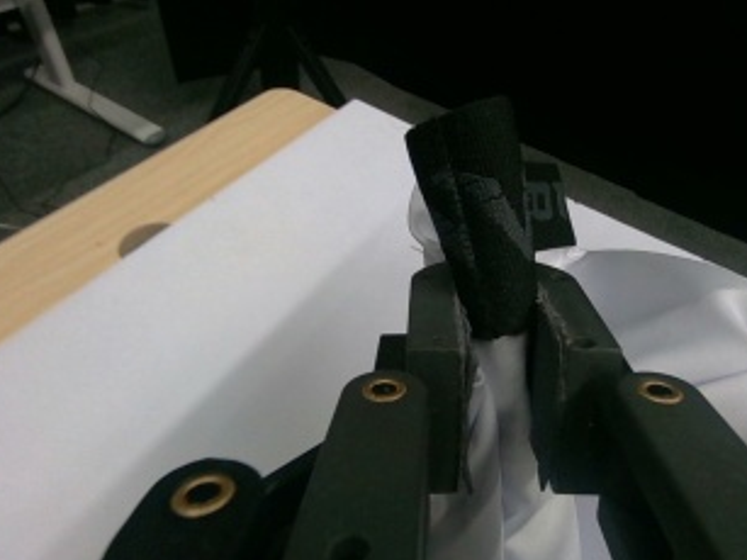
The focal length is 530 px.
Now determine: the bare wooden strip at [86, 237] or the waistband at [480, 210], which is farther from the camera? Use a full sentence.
Out of the bare wooden strip at [86, 237] and the waistband at [480, 210], the one further from the camera is the bare wooden strip.
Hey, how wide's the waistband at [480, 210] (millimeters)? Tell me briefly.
In reality, the waistband at [480, 210] is 16 mm wide.
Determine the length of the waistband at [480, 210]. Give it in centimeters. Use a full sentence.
The actual length of the waistband at [480, 210] is close to 3.9 cm.
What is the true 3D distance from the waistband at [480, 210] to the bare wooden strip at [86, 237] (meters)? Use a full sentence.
A straight line from the waistband at [480, 210] to the bare wooden strip at [86, 237] would be 0.423 m long.
